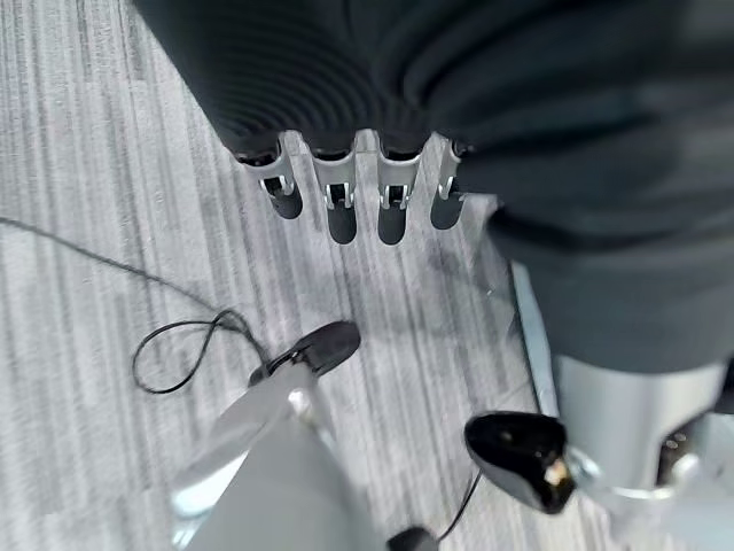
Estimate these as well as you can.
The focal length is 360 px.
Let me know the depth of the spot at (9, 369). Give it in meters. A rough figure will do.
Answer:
It's 0.45 meters away.
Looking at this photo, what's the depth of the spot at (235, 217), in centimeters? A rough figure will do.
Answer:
55 centimeters or so.
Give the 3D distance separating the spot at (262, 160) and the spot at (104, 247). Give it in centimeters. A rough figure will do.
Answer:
51 centimeters
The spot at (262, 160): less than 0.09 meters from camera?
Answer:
No
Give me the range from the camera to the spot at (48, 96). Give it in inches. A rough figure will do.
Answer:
The depth is 19 inches.
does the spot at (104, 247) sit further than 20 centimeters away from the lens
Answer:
Yes
